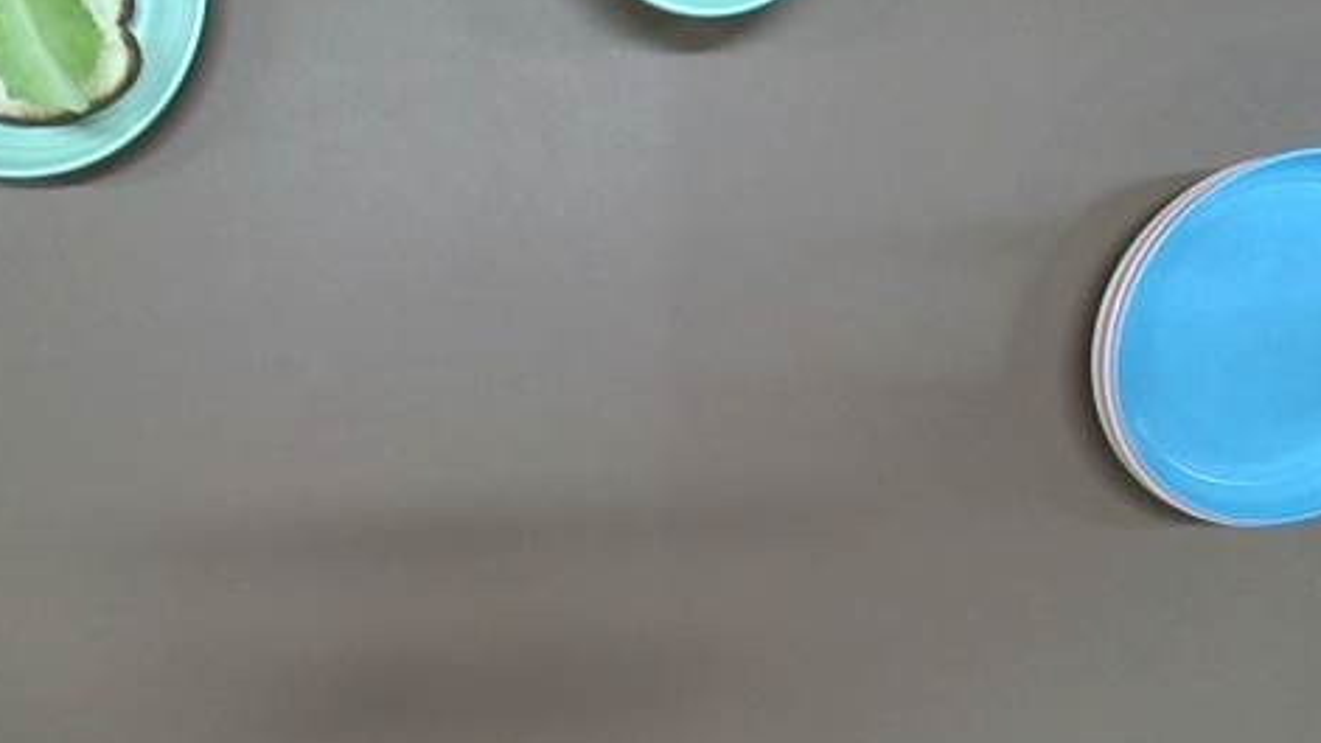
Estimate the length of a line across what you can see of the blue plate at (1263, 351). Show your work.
Physical size: about 19.6 cm
Edge pixels: (1263, 161), (1263, 522)
Size in the image = 522 - 161 = 361 px
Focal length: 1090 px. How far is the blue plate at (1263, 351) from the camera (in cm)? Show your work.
Distance from the camera = focal length * physical size / size in the image = 1090 * 19.6 / 361 = 59.2 cm
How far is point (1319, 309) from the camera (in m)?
0.592
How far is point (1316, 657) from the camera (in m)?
0.650
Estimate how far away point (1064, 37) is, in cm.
56.4
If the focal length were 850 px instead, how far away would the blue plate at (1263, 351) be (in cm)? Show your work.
Distance from the camera = focal length * physical size / size in the image = 850 * 19.6 / 361 = 46.1 cm
